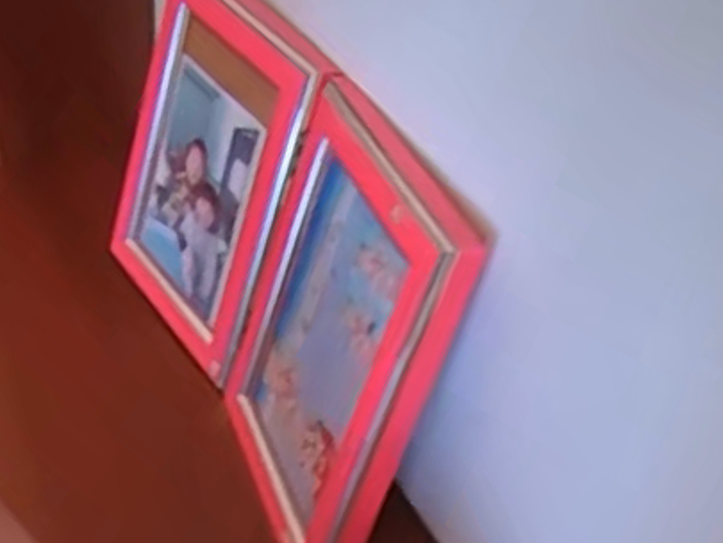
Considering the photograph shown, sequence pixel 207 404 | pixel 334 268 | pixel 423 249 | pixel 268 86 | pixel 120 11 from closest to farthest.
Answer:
pixel 423 249 < pixel 334 268 < pixel 268 86 < pixel 207 404 < pixel 120 11

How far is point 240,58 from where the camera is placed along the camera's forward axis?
0.542 meters

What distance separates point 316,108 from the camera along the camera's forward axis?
1.599 ft

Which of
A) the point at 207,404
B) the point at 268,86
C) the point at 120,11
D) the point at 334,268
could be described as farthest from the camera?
the point at 120,11

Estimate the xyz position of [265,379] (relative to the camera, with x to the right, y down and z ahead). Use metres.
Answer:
(-0.048, 0.054, 0.544)

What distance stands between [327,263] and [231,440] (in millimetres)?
130

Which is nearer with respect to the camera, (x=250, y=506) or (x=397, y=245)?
(x=397, y=245)

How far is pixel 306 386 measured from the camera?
0.501 metres

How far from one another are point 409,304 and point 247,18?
0.199 meters

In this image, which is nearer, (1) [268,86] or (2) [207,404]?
(1) [268,86]

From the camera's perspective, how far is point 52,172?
71.7 centimetres

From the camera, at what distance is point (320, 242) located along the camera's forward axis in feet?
1.614

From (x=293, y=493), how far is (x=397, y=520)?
59mm

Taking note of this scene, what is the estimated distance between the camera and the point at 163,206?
62.2 centimetres

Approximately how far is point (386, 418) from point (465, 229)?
98 mm

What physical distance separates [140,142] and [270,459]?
0.217 metres

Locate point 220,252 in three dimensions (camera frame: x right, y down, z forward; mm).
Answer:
(-76, -10, 585)

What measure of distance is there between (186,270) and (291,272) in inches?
4.31

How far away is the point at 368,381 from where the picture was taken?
1.465 ft

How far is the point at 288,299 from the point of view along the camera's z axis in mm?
526

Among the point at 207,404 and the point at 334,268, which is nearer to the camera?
the point at 334,268

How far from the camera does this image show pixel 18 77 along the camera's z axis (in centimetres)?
71.7

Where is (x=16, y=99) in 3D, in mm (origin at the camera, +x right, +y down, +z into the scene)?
(-228, -115, 722)
